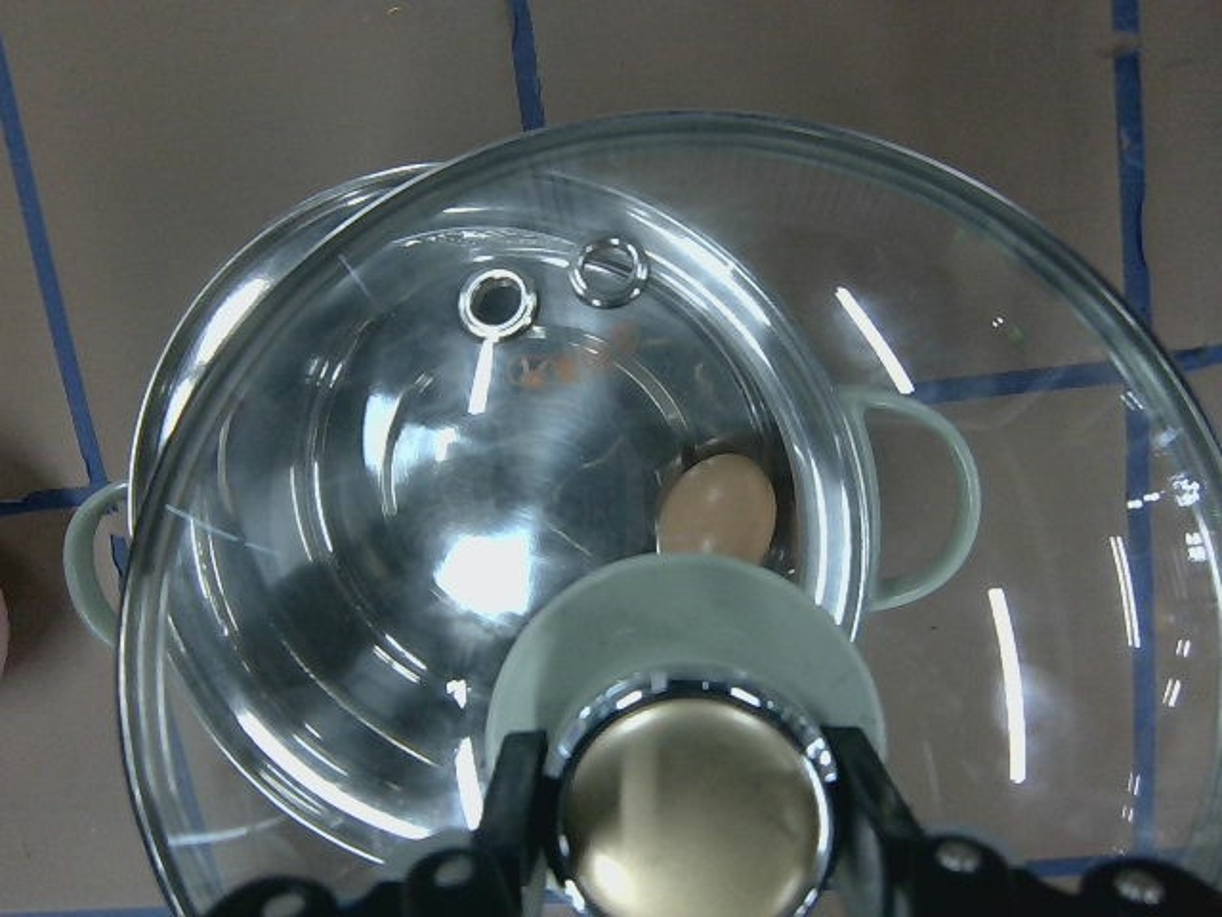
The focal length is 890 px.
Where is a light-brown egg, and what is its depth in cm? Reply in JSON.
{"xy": [718, 511], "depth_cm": 29.7}
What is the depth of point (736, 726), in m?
0.13
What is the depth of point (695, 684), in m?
0.14
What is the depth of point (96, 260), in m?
0.41
